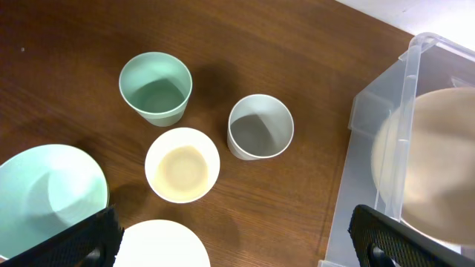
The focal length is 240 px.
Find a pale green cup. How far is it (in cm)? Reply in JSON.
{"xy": [156, 82], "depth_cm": 32.5}
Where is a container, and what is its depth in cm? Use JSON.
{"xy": [434, 67], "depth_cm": 32.1}
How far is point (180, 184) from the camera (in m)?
0.320
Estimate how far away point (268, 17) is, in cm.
42.6
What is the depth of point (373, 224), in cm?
8.1
